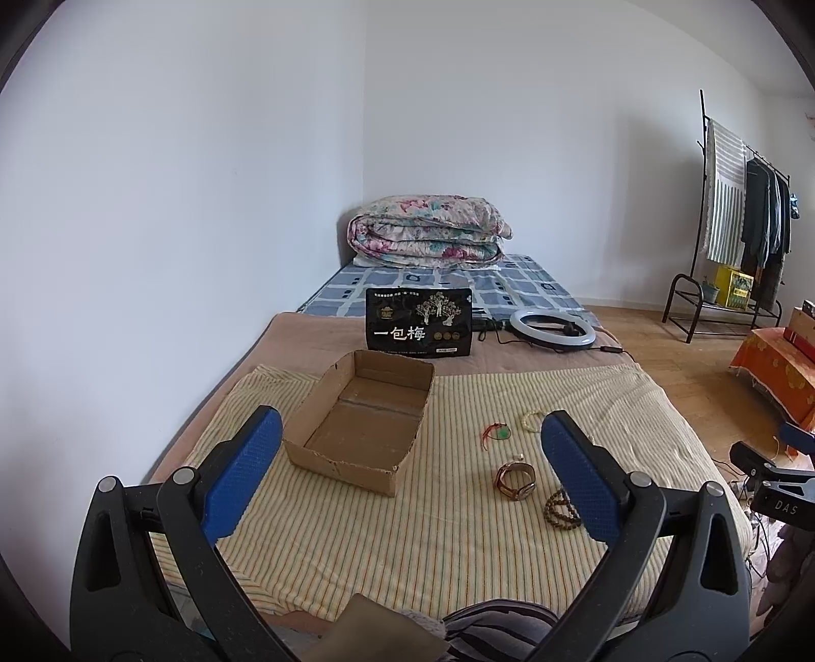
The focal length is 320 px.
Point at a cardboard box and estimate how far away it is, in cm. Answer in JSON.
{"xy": [352, 431], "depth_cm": 47.8}
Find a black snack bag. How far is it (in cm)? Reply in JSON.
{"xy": [417, 323], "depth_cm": 69.2}
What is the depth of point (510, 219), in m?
1.76
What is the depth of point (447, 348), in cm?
69.7
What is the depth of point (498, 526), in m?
0.32
